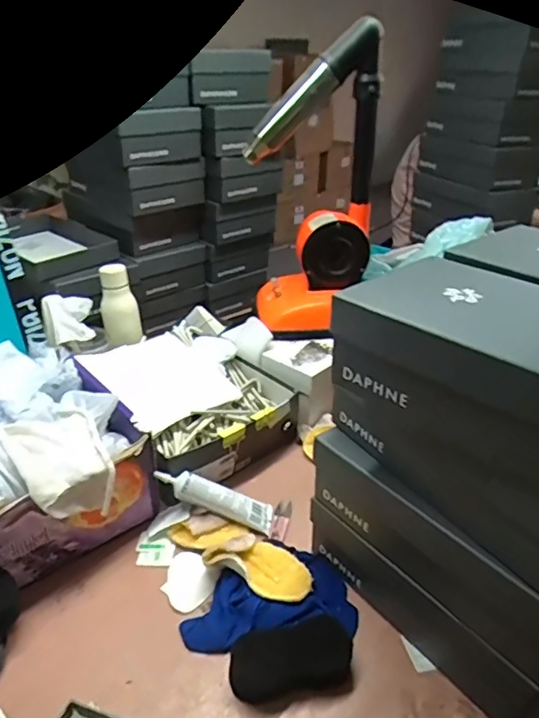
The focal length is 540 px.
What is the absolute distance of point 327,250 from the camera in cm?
91.9

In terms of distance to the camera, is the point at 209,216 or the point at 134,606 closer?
the point at 134,606

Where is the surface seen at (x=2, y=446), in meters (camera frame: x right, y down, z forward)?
(-0.316, 0.104, 0.641)

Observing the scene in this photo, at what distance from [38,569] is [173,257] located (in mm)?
716

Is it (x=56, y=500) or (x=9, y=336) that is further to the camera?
(x=9, y=336)

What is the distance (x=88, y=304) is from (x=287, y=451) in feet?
1.493

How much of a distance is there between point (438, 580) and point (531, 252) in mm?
358

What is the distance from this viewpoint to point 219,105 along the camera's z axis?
1.059m

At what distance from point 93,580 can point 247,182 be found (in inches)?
33.08

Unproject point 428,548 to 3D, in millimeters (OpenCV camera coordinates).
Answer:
(153, 183, 522)

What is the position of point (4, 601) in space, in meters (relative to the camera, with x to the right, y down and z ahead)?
(-0.292, 0.267, 0.596)

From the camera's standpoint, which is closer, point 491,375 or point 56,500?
point 491,375

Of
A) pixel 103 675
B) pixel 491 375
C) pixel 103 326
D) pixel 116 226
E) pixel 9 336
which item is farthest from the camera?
pixel 116 226

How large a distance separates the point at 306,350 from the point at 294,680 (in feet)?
1.692

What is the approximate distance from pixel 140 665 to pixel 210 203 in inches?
34.50

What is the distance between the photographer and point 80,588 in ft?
2.219

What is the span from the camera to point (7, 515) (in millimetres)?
598

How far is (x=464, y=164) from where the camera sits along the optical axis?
1.279 metres

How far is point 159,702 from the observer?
554 millimetres

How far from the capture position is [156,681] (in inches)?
22.52

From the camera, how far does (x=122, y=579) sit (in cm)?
68.3

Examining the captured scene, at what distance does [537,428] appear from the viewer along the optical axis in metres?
0.376

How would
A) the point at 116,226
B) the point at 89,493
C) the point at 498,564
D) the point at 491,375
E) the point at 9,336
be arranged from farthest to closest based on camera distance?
the point at 116,226 → the point at 9,336 → the point at 89,493 → the point at 498,564 → the point at 491,375
